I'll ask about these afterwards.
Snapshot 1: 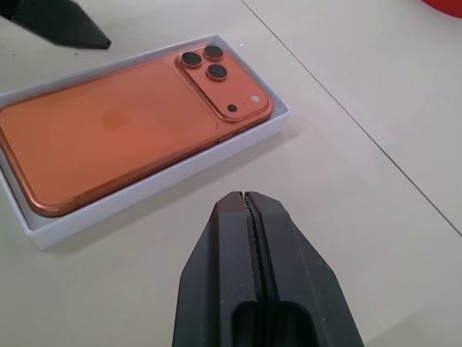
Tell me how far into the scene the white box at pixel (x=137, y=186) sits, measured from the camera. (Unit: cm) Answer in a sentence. In camera coordinates, the white box at pixel (x=137, y=186) has a depth of 18.0 cm.
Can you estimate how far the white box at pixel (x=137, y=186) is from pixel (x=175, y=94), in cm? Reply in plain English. Straight-line distance, pixel (x=175, y=94) to the white box at pixel (x=137, y=186): 7.2 cm.
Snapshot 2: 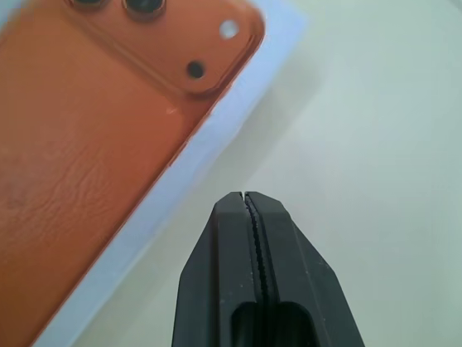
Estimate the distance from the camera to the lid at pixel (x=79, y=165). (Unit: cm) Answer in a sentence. The distance between the camera and the lid at pixel (x=79, y=165) comes out to 11.2 cm.
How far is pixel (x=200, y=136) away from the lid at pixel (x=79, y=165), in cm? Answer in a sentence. The distance of pixel (x=200, y=136) from the lid at pixel (x=79, y=165) is about 4.4 cm.
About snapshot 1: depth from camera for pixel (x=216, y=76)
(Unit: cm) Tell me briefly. The picture puts pixel (x=216, y=76) at a depth of 23.0 cm.
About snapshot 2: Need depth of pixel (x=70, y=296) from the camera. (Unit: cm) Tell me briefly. The z-distance from the camera to pixel (x=70, y=296) is 10.5 cm.
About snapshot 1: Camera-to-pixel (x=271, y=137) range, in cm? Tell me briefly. The depth of pixel (x=271, y=137) is 24.3 cm.
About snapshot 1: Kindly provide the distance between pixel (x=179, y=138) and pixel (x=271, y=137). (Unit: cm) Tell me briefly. From pixel (x=179, y=138) to pixel (x=271, y=137) it is 7.6 cm.
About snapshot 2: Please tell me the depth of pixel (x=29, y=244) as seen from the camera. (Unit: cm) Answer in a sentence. The distance between the camera and pixel (x=29, y=244) comes out to 10.5 cm.
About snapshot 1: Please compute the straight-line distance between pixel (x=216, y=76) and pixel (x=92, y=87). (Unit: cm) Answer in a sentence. The vector from pixel (x=216, y=76) to pixel (x=92, y=87) has a length of 8.3 cm.
